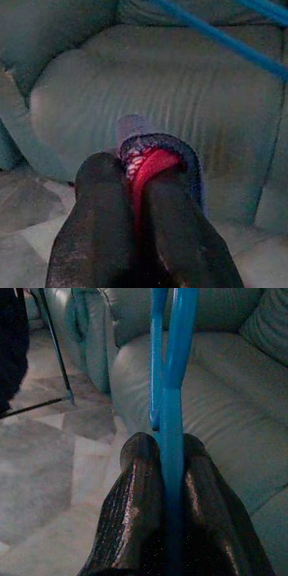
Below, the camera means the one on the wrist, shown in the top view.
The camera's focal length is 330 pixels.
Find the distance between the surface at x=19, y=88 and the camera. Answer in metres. The camera is separated from the surface at x=19, y=88 by 0.753 metres.
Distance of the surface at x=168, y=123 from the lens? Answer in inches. The surface at x=168, y=123 is at a depth of 24.9 inches.
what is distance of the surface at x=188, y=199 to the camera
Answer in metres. The distance between the lens and the surface at x=188, y=199 is 0.070 metres.
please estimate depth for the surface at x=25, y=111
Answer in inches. The distance between the lens and the surface at x=25, y=111 is 29.7 inches.
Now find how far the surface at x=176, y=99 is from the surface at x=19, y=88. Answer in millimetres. Straight-line distance, the surface at x=19, y=88 to the surface at x=176, y=99: 370 millimetres.
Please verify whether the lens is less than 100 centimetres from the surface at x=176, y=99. Yes
